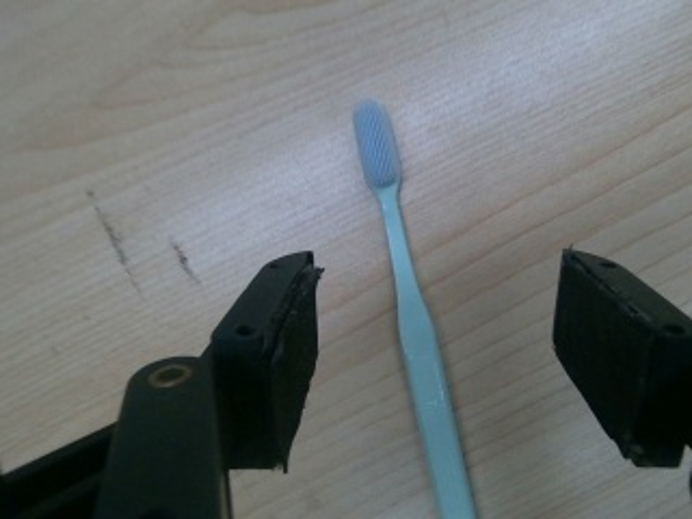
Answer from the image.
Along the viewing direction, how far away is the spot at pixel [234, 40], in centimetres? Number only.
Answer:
16.5
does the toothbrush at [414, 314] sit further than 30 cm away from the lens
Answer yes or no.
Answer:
no
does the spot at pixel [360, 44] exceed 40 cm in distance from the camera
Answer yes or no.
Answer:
no
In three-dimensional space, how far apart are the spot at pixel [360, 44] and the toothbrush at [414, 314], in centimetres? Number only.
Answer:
9.3
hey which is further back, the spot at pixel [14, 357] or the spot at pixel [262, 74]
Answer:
spot at pixel [14, 357]
